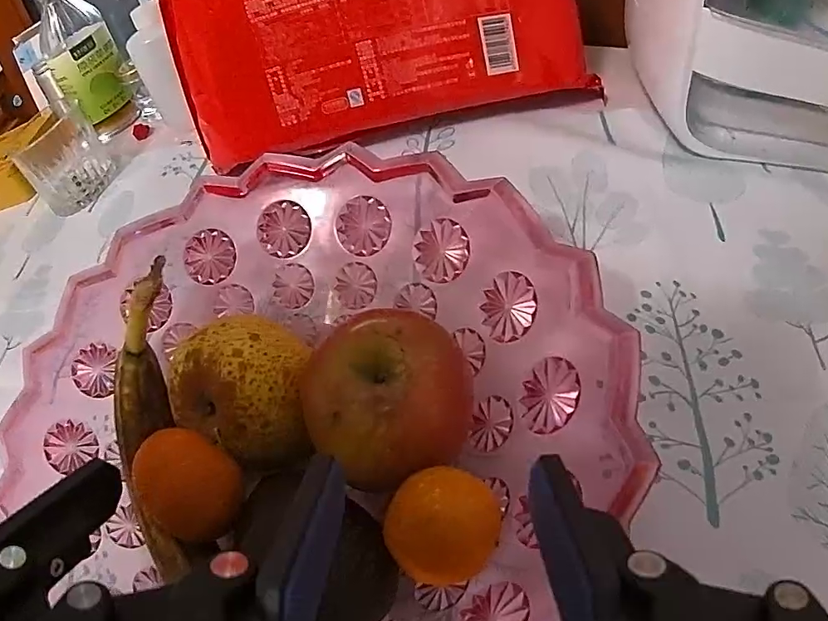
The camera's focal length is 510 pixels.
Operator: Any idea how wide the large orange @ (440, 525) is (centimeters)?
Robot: 3.6 cm or so.
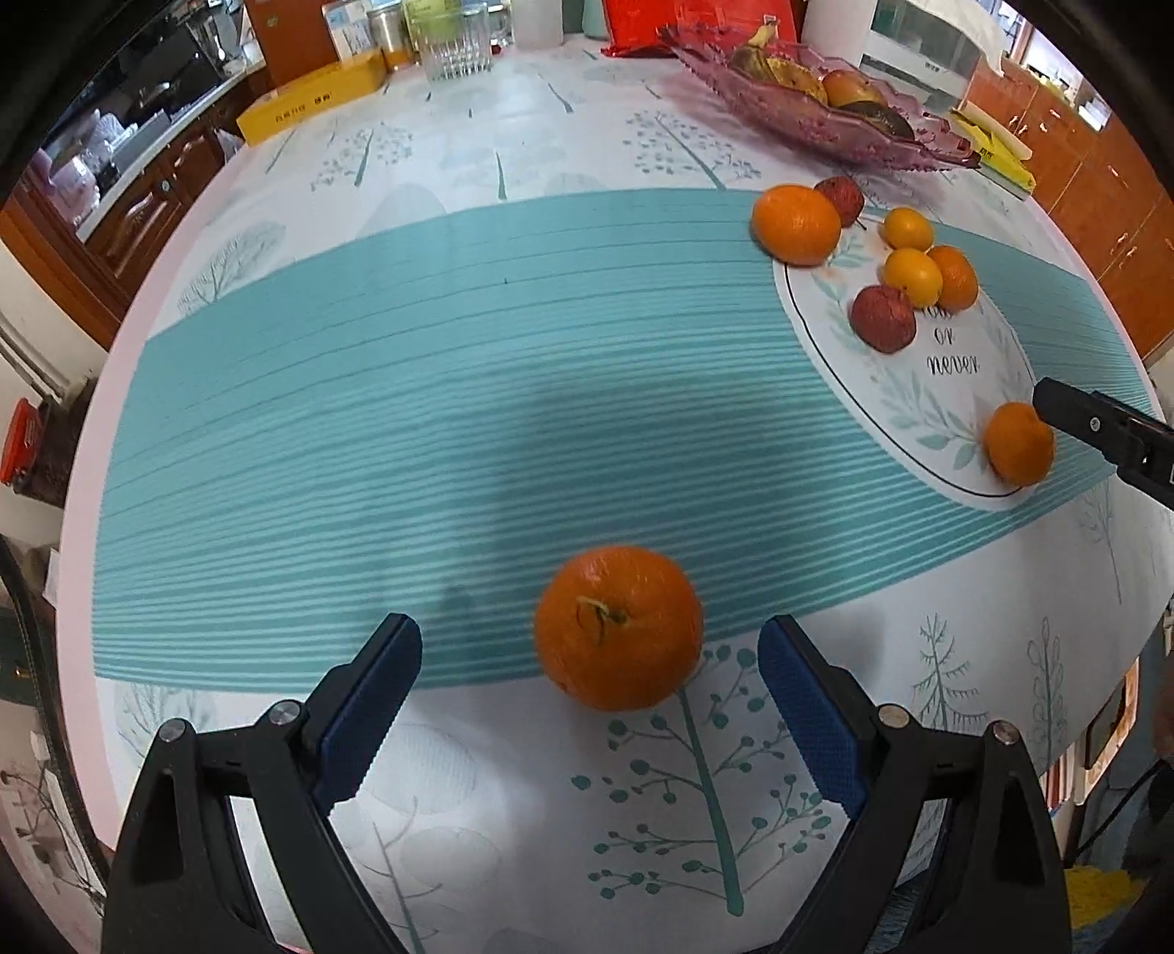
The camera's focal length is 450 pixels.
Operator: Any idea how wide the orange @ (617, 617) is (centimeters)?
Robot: 4.3 cm or so.
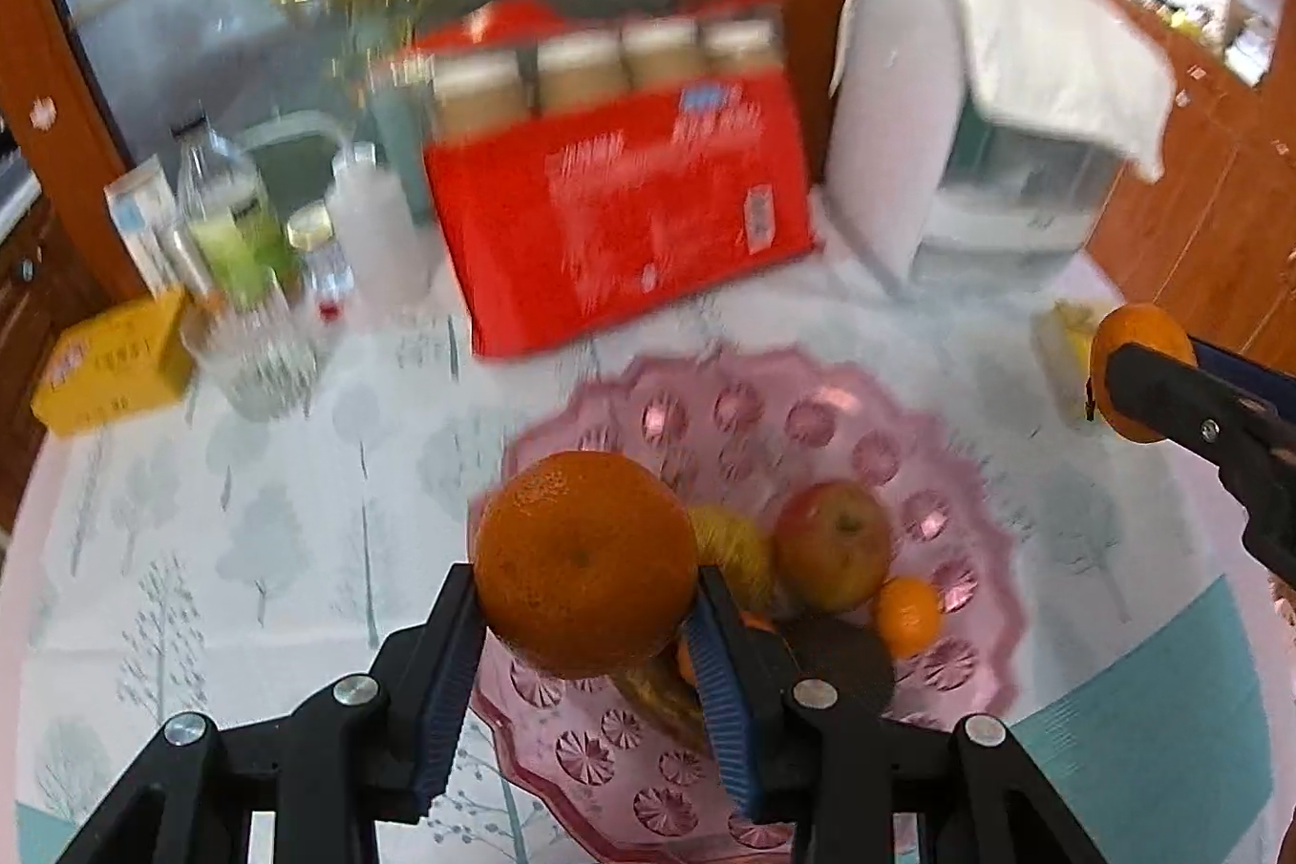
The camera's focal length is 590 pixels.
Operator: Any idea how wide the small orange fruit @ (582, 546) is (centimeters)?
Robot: 4.3 cm or so.
